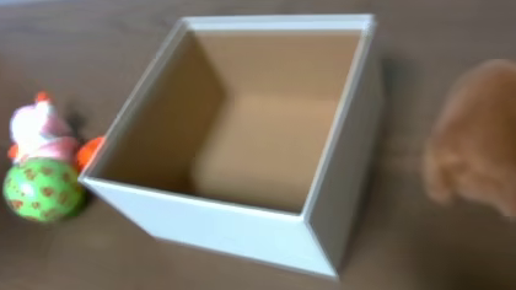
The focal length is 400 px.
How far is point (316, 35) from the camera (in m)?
0.335
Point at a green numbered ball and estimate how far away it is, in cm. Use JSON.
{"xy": [41, 189], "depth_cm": 37.9}
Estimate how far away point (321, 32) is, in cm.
33.0
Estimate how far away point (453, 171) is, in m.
0.286
